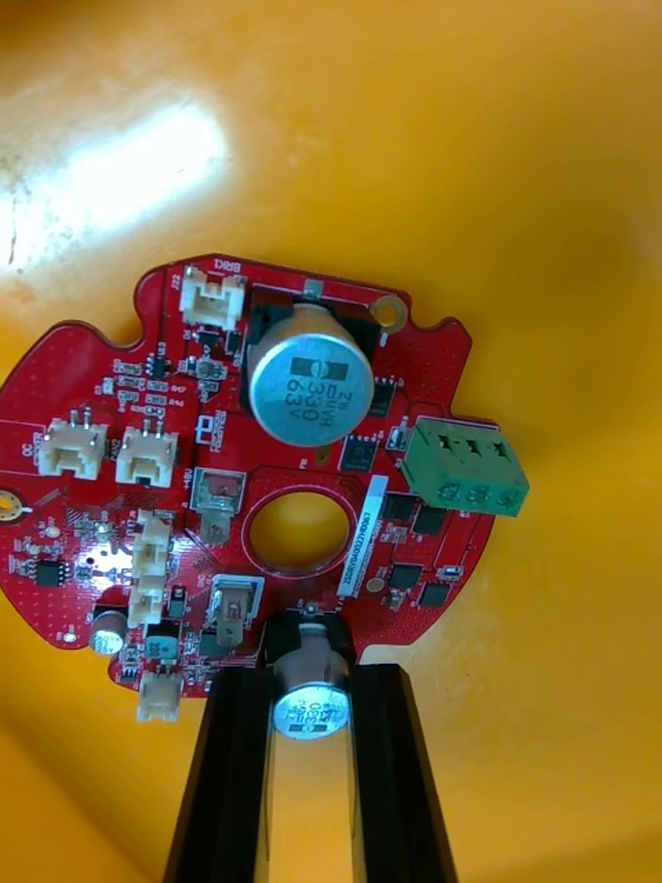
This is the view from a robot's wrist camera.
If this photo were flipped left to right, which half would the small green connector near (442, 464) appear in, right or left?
left
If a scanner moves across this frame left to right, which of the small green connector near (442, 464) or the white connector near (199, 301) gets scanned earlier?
the white connector
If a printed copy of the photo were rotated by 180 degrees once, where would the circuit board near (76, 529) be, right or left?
right
